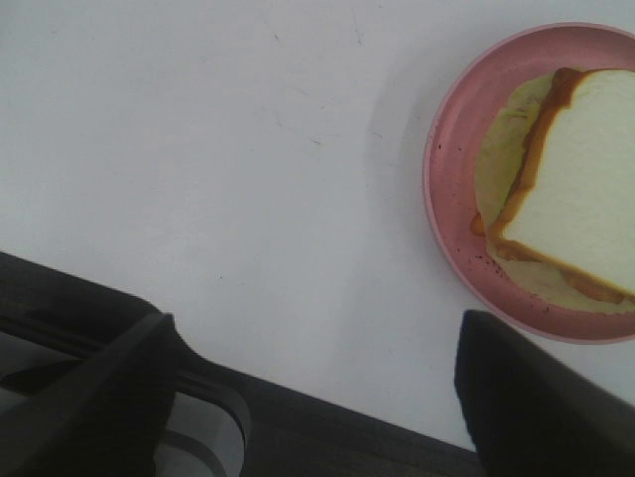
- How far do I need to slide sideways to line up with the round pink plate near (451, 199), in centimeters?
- Maybe 9.7 cm right.
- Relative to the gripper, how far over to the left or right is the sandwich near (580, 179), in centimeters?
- Roughly 16.1 cm right for the sandwich near (580, 179).
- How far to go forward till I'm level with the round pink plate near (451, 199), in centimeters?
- Roughly 22.0 cm ahead of the tips.
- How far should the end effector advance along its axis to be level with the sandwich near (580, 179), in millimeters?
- The sandwich near (580, 179): 183 mm.
